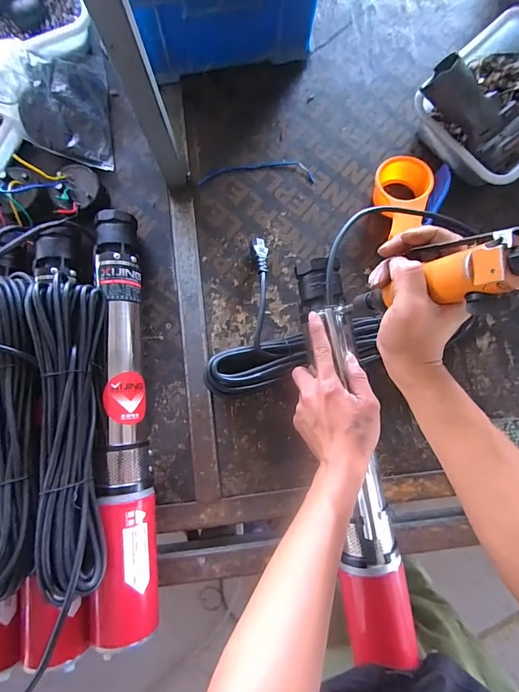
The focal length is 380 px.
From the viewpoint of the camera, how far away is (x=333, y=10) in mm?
633

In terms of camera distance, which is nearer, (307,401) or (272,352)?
(307,401)

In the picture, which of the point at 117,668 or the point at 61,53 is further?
the point at 117,668

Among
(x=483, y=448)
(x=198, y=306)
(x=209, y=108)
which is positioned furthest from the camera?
(x=209, y=108)

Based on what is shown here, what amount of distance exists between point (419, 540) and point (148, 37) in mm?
791

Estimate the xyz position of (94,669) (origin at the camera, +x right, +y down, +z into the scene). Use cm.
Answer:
(-55.2, 108.1, 126.3)

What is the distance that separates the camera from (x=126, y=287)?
0.494 meters

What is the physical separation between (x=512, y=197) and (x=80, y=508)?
2.400 feet

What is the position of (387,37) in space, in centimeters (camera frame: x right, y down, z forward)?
(21.2, -51.1, 62.5)

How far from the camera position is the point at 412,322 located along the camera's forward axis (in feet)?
0.981

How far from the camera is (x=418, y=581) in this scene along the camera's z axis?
2.271 feet

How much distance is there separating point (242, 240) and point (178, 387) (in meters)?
0.237

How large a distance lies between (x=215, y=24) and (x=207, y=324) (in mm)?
421

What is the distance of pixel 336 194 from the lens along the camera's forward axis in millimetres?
580

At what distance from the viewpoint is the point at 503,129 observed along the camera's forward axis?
533 millimetres

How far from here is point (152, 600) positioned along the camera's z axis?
1.485 feet

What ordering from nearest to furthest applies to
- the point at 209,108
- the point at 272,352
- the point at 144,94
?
the point at 144,94 → the point at 272,352 → the point at 209,108

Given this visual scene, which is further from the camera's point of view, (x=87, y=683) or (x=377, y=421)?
(x=87, y=683)

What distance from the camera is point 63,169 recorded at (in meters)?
0.549

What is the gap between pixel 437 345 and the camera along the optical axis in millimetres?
319

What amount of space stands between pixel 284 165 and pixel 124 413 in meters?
0.434

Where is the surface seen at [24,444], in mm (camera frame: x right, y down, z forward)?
(-260, 110, 418)

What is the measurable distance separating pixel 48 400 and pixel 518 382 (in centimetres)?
62.2
